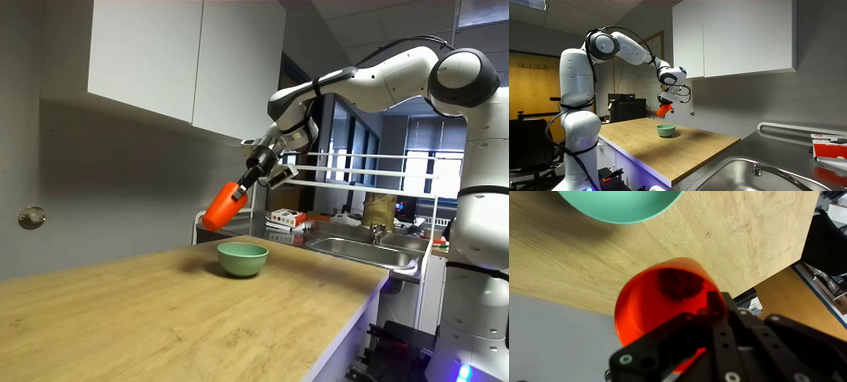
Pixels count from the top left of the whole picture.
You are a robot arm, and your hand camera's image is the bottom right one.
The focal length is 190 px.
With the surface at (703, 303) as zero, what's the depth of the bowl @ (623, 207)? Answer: The bowl @ (623, 207) is 1.7 in farther back.
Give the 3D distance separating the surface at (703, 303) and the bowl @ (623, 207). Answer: About 6.3 in apart.
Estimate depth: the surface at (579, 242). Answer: Roughly 12.1 in from the viewpoint.
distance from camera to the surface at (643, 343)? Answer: It's about 3.8 in away.
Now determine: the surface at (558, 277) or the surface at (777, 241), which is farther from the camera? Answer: The farther one is the surface at (777, 241).
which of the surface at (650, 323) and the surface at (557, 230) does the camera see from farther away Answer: It's the surface at (557, 230).
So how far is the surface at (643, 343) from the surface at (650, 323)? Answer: Around 3.5 in.
